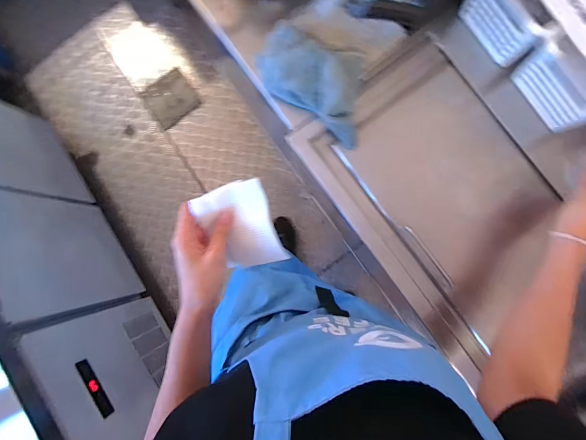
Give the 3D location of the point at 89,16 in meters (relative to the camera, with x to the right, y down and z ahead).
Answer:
(-1.012, -1.012, 1.755)

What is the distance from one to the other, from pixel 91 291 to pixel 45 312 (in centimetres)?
21.7

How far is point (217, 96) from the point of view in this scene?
1.506 meters

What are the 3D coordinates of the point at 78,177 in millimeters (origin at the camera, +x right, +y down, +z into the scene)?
(-818, -162, 1346)

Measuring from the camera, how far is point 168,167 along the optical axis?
5.037ft

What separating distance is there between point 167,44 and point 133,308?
45.91 inches

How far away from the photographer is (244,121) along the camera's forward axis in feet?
4.858

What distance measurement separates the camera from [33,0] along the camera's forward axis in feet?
5.207

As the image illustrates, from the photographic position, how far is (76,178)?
4.370ft

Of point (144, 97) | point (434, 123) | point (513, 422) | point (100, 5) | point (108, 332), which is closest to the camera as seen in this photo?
point (513, 422)

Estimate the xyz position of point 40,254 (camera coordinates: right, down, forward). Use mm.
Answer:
(-706, 97, 986)

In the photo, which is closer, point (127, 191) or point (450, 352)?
point (450, 352)

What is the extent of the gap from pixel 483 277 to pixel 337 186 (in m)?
0.305

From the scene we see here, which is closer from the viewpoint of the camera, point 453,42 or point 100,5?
point 453,42

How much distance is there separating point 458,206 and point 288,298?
34.8cm

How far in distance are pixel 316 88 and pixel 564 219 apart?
1.311 ft

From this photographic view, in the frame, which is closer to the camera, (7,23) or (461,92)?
(461,92)

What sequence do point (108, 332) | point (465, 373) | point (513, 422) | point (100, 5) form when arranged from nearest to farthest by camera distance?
point (513, 422) → point (465, 373) → point (108, 332) → point (100, 5)

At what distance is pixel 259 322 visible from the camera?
54.8cm

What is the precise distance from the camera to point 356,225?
23.56 inches

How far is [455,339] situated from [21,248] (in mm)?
1040

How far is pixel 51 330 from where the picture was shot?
0.868 meters

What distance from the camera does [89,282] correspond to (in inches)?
43.96
